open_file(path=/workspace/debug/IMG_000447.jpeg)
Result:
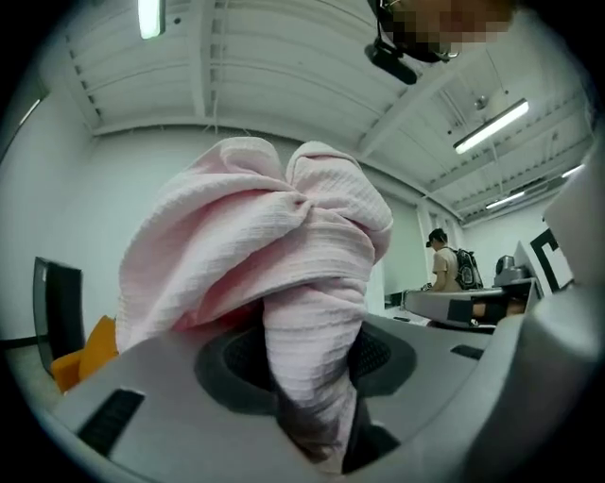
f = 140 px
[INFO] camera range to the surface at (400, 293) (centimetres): 169.6
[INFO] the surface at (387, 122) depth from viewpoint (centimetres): 110.7
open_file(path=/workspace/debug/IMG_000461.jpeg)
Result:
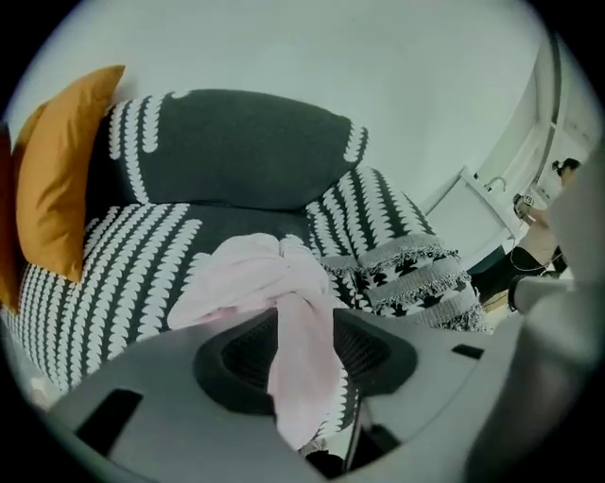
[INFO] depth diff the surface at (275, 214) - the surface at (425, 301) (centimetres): 23.1
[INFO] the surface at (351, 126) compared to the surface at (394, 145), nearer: surface at (351, 126)
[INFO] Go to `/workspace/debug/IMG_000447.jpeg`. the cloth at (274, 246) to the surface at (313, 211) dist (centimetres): 2.9
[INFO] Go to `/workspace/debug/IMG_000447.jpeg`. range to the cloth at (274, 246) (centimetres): 7.2
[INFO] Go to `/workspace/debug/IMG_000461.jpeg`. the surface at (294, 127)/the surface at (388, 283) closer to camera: surface at (388, 283)
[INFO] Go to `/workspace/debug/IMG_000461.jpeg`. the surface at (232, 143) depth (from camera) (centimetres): 27.4
